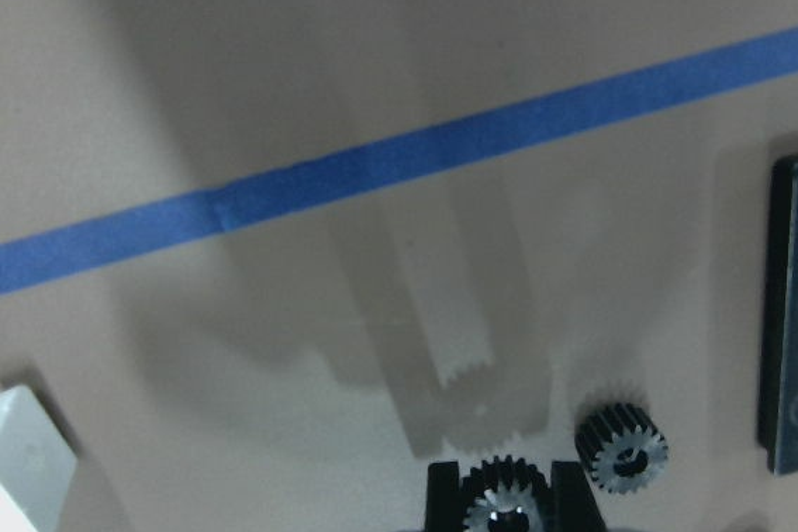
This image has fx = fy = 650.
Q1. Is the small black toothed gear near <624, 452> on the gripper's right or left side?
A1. right

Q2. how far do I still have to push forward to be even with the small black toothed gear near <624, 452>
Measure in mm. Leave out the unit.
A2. 11

